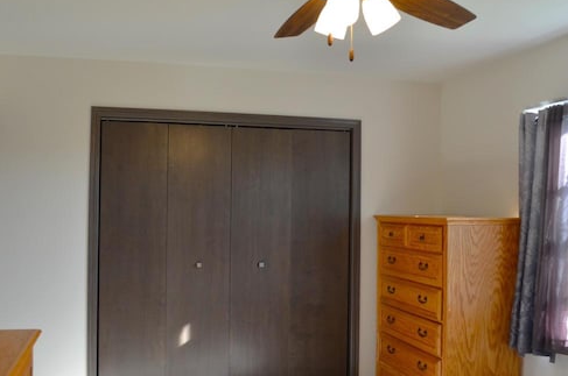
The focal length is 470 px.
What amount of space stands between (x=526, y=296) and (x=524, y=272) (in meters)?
0.13

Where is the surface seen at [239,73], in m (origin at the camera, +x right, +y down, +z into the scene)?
(-0.31, -0.80, 3.32)

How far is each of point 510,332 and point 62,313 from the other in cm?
277

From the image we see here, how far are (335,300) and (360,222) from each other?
60cm

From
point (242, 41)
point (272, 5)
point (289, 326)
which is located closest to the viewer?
point (272, 5)

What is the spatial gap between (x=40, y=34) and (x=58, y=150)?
2.44 feet

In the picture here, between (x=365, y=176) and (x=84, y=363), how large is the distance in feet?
7.66

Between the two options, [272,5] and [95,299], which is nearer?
[272,5]

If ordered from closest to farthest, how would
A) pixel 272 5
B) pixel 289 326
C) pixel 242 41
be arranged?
pixel 272 5, pixel 242 41, pixel 289 326

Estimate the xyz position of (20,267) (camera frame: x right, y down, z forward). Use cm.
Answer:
(-169, 51, 294)

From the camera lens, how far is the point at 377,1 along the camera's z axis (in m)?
1.51

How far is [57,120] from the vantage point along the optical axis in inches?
118

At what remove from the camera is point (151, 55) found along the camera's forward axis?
9.85 feet

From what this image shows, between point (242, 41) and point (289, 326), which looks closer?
point (242, 41)

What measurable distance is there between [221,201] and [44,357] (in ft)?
4.99

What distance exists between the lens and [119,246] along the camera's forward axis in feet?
10.1

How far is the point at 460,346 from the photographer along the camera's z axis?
281cm

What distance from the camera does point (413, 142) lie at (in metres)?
3.67

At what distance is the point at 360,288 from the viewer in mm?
3490

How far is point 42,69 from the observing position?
299 centimetres

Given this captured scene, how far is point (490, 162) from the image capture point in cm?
322

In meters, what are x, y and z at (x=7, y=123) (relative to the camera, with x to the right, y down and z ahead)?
(-1.77, -0.41, 2.94)
